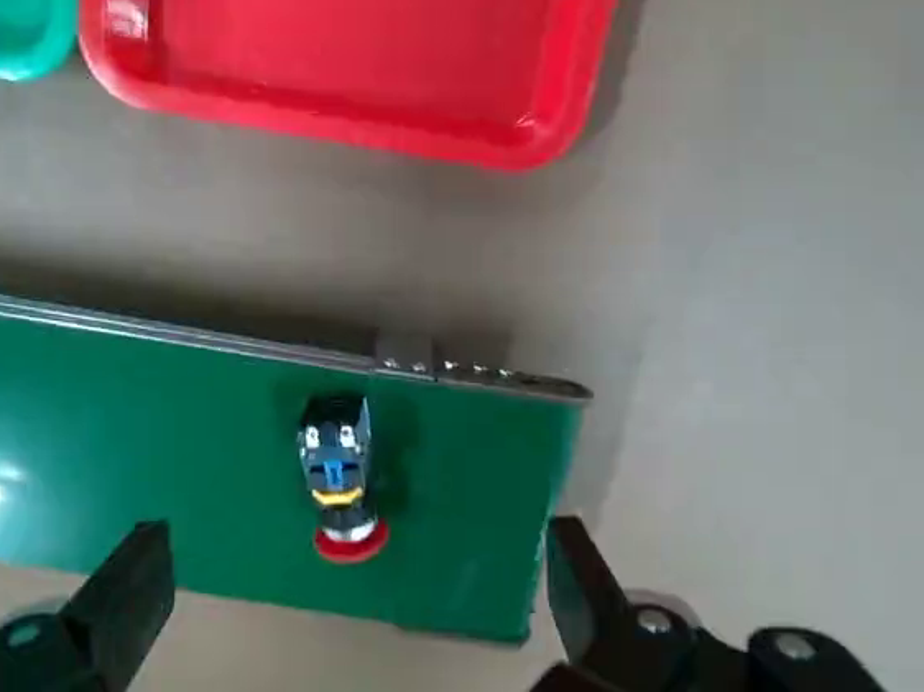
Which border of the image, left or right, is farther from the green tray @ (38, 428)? right
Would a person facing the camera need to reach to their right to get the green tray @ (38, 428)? yes
